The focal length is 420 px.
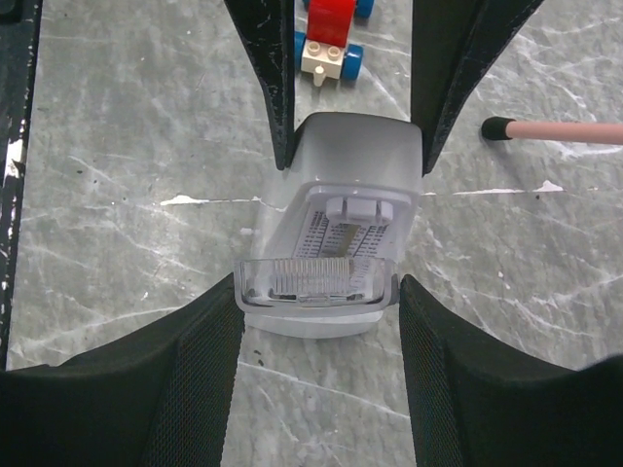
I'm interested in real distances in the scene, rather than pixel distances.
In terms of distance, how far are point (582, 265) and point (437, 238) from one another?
0.407ft

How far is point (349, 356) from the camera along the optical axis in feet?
1.010

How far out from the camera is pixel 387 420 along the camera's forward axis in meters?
0.299

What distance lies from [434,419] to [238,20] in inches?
3.91

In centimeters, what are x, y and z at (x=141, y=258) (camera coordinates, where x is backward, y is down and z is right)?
(-31.6, 1.8, -12.4)

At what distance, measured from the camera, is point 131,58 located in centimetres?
35.1

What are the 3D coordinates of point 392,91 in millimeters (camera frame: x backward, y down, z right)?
(-357, -121, 70)

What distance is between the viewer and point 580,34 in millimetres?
382

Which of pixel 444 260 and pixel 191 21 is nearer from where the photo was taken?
pixel 444 260

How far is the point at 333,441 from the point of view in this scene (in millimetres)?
295

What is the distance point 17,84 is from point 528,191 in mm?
419

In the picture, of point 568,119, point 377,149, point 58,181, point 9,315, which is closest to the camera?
point 377,149

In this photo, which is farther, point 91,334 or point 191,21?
point 191,21

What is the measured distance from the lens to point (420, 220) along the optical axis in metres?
0.333

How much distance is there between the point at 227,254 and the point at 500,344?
25.6 cm

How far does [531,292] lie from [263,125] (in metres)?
0.252

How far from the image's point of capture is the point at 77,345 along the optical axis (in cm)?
30.1

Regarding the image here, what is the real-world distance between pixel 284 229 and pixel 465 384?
0.094 m

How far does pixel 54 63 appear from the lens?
347mm

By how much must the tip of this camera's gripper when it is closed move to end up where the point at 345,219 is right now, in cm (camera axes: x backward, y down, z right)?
(1.7, -2.2, 0.7)

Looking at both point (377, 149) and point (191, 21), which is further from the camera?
point (191, 21)

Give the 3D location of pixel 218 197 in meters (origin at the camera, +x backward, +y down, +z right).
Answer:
(-0.329, -0.028, -0.071)

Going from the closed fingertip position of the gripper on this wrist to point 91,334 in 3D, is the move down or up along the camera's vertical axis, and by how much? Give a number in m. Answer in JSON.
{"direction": "down", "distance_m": 0.052}

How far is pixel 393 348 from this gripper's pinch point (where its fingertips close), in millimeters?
184

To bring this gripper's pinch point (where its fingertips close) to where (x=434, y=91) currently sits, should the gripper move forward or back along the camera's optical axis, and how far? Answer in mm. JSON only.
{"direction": "back", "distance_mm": 23}

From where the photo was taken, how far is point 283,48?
106mm

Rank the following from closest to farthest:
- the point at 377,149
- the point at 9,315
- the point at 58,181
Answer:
1. the point at 377,149
2. the point at 9,315
3. the point at 58,181
